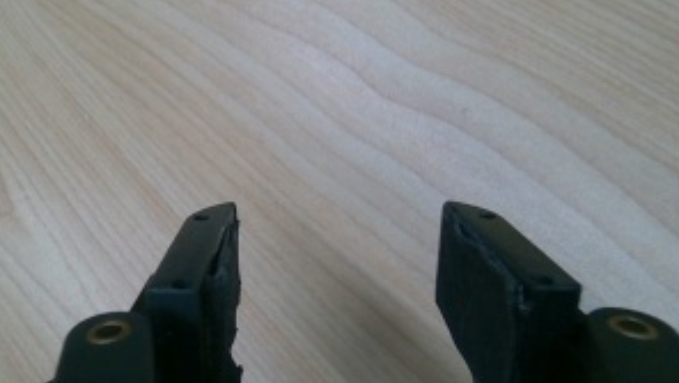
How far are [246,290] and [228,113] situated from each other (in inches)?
2.21

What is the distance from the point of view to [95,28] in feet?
0.56

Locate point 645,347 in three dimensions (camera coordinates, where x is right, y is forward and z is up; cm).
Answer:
(3.8, 6.5, -2.0)

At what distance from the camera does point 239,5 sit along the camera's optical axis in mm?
169

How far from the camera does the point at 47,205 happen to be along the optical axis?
148mm

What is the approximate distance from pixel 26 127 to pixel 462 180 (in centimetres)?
14.1

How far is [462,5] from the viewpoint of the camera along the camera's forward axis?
164mm

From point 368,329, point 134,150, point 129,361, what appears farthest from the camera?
point 134,150

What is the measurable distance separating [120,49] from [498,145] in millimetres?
127

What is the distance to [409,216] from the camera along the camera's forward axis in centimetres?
14.2

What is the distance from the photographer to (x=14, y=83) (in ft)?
0.54

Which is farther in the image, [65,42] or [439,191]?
[65,42]

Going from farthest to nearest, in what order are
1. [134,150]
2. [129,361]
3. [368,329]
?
[134,150]
[368,329]
[129,361]

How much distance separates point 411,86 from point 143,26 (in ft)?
0.31

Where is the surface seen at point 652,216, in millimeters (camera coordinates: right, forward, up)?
(82, 138, -7)

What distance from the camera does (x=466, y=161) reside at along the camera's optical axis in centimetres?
14.6

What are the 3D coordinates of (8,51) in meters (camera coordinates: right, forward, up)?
(-0.119, 0.170, 0.050)

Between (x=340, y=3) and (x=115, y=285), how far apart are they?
0.374ft

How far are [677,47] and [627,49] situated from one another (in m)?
0.01

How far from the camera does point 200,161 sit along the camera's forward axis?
150 mm

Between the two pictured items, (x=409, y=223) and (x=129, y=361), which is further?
(x=409, y=223)

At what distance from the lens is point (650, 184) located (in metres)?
0.14

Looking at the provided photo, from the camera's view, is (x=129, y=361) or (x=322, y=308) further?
(x=322, y=308)
